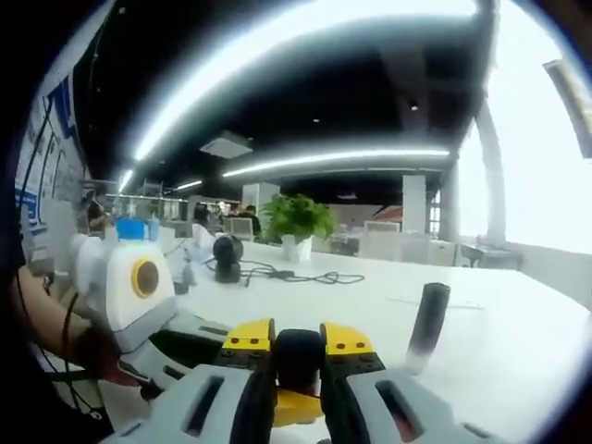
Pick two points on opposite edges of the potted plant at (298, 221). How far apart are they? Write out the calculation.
Physical size ≈ 26.1 cm
Opposite edges: (276, 237), (323, 205)
Size in the image = √((323 − 276)² + (237 − 205)²) = 57 px
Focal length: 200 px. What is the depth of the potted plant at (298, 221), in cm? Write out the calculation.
Depth = focal length × physical size / size in the image = 200 × 26.1 / 57 = 91.6 cm
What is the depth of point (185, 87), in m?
1.689
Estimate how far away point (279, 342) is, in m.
0.086
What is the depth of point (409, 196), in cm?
478.7
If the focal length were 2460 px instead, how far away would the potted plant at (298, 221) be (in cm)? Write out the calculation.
Depth = focal length × physical size / size in the image = 2460 × 26.1 / 57 = 1126.4 cm
